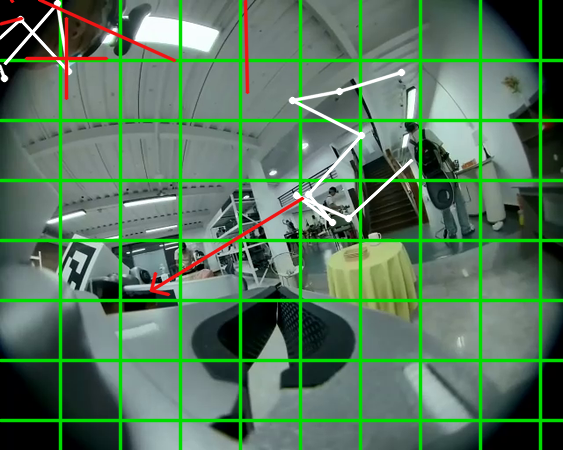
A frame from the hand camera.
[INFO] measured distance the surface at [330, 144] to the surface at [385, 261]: 838 centimeters
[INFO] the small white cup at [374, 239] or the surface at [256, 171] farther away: the surface at [256, 171]
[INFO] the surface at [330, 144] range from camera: 698 centimeters
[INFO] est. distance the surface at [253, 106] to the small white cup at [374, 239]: 219 centimeters
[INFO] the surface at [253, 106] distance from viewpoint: 152 centimeters
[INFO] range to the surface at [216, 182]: 325 centimeters
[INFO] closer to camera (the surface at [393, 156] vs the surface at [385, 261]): the surface at [385, 261]
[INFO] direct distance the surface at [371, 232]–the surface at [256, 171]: 303 centimeters
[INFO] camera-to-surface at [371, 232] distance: 288 centimeters
